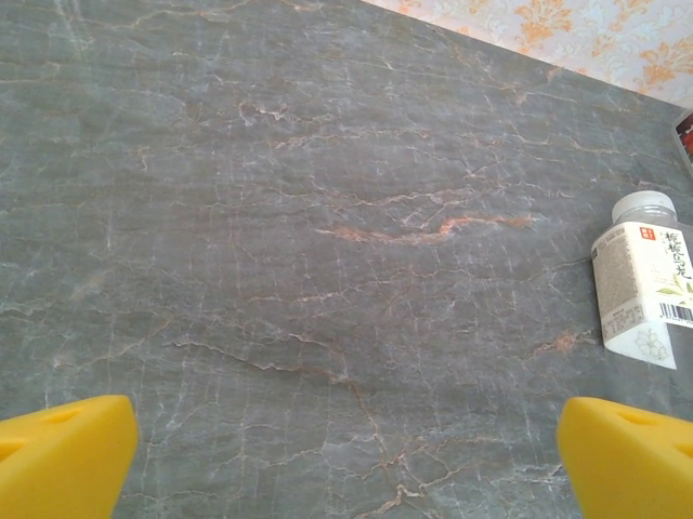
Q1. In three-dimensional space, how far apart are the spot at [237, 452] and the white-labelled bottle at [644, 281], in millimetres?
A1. about 265 mm

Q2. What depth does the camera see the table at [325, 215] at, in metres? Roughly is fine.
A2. about 0.30 m

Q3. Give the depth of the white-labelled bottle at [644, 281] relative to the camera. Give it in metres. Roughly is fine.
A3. about 0.27 m

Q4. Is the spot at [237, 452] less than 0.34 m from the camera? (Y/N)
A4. Y

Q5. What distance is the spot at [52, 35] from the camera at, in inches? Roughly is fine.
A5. about 14 in

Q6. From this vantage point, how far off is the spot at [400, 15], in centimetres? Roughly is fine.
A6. about 46 cm

